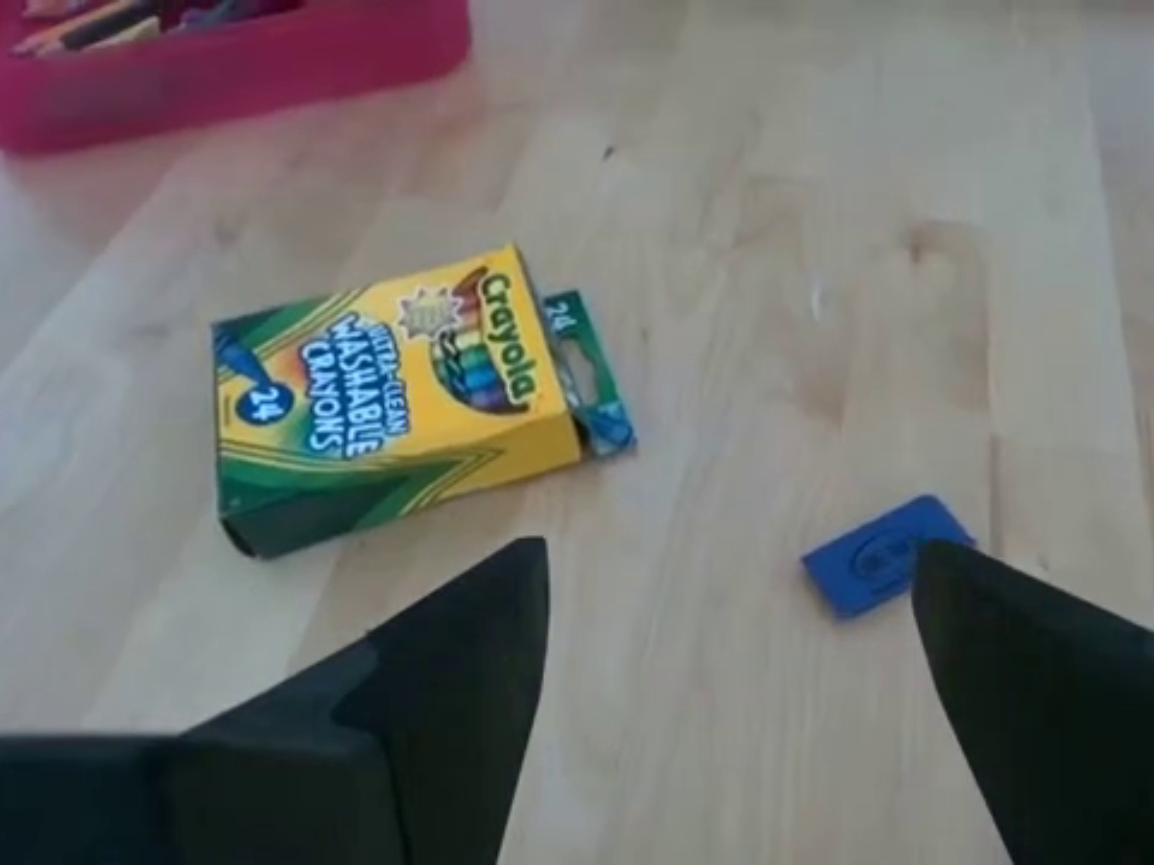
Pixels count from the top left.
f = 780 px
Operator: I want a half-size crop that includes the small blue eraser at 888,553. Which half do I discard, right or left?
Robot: left
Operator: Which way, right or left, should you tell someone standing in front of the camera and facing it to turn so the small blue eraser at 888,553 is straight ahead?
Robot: left
